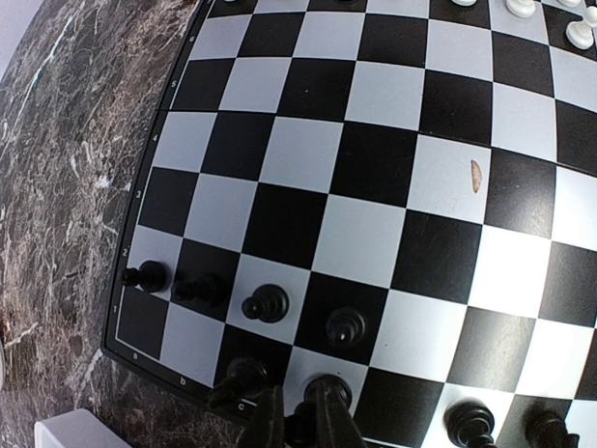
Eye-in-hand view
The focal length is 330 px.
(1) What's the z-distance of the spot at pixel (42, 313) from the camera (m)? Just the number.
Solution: 0.197
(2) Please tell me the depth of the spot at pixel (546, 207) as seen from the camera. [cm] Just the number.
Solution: 10.8
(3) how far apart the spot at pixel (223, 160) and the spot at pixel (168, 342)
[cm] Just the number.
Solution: 9.0
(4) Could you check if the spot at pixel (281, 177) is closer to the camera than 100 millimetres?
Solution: no
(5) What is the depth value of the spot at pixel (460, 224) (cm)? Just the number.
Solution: 11.7
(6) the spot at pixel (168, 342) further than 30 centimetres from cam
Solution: no
